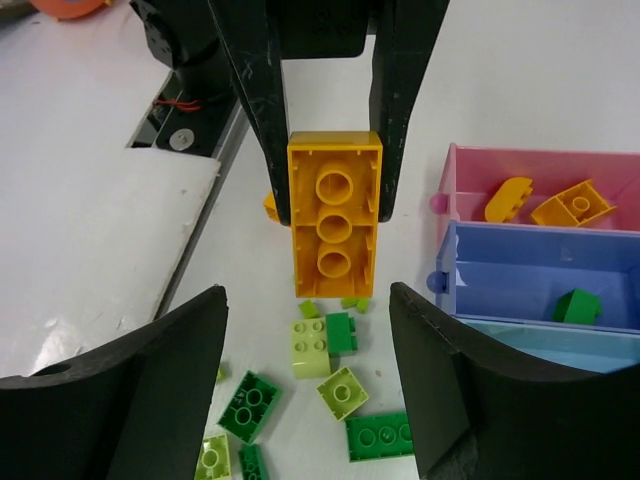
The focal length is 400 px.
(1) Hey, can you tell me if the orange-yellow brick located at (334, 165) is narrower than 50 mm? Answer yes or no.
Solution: Yes
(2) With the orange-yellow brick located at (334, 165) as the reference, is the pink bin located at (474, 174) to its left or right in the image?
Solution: right
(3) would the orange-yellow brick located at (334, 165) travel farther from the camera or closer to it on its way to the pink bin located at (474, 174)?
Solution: farther
